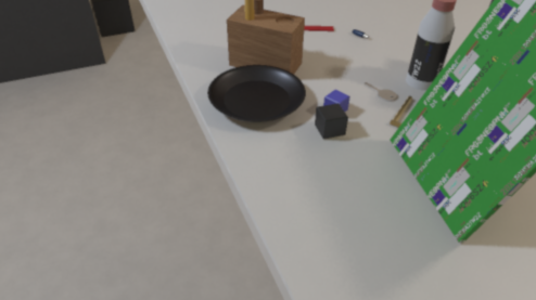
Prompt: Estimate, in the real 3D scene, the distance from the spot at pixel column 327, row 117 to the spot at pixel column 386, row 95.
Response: 13.7 centimeters

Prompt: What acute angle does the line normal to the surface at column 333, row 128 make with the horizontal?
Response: 0°

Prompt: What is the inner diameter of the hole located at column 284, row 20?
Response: 2.7 centimeters

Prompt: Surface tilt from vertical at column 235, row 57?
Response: 0°

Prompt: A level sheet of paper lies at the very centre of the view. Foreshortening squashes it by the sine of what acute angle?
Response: 42°

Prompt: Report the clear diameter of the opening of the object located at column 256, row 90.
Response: 13.1 centimeters

